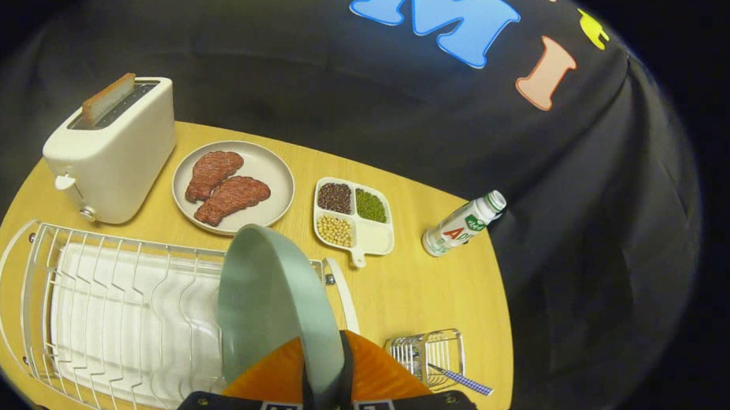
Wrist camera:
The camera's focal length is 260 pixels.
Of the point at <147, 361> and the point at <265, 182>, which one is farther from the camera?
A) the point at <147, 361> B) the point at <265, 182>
B
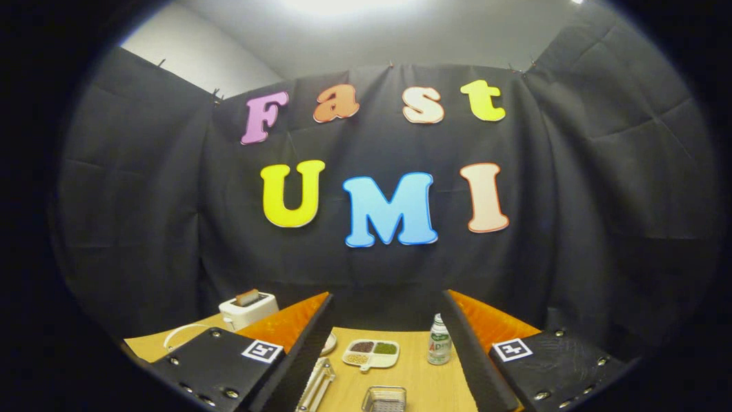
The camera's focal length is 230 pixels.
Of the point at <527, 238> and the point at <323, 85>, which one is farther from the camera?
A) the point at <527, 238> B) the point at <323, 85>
B
